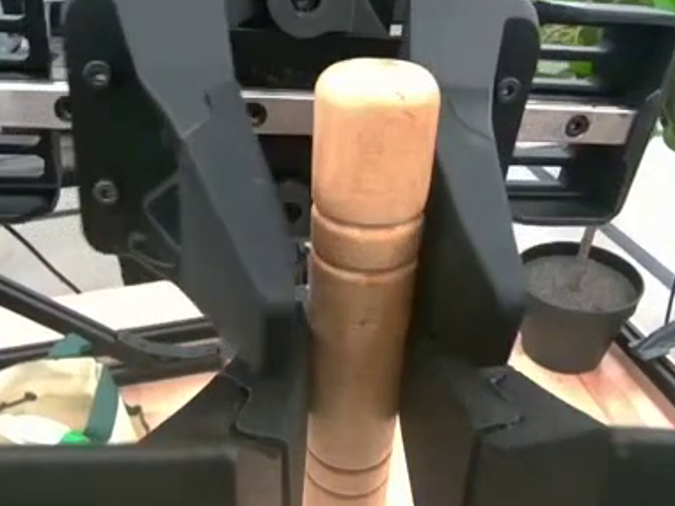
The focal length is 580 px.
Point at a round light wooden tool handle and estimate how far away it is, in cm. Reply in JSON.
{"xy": [375, 93], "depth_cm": 7.6}
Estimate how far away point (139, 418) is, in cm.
45.2
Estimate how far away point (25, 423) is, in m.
0.387
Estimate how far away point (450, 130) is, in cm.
9.5
